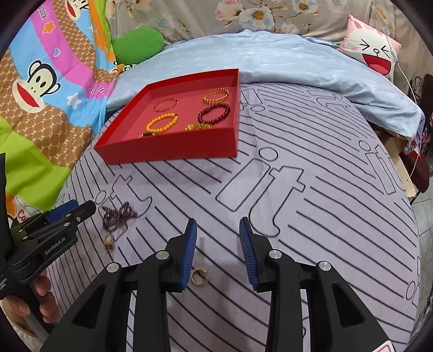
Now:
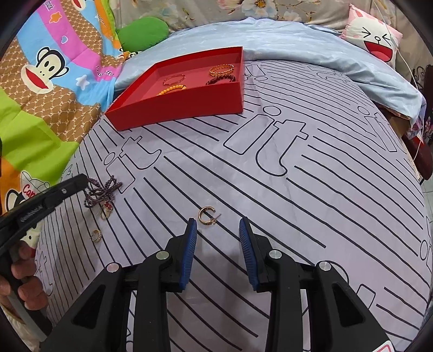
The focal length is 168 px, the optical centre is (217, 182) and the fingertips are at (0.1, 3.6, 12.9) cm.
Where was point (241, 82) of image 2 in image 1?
[236, 115]
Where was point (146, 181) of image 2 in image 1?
[138, 232]
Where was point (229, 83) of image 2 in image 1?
[223, 127]
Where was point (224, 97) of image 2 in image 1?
[217, 142]
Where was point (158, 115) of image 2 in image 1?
[149, 154]
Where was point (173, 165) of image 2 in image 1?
[165, 219]
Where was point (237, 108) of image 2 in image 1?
[231, 153]
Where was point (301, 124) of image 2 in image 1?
[299, 171]
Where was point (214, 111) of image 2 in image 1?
[207, 154]
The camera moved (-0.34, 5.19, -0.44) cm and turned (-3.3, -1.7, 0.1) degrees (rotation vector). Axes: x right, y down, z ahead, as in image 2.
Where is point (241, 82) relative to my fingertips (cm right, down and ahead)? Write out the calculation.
In image 1: (236, 115)
Lens distortion: too large to triangulate
Depth by eye ≈ 20.1 cm
Right of the camera ≈ 3.3 cm
Down from the camera ≈ -13.8 cm
From the fingertips = (right, down, depth) - fingertips = (3.3, -13.8, 20.1) - (0.1, 3.6, 12.9) = (3.2, -17.4, 7.2) cm
Between the fingers? no
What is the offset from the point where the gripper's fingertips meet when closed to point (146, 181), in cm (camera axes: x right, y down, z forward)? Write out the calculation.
In image 1: (138, 232)
Lens distortion: too large to triangulate
Depth by eye ≈ 19.3 cm
Right of the camera ≈ -8.7 cm
Down from the camera ≈ -0.1 cm
From the fingertips = (right, down, depth) - fingertips = (-8.7, -0.1, 19.3) - (0.1, 3.6, 12.9) = (-8.8, -3.7, 6.4) cm
Between the fingers? no
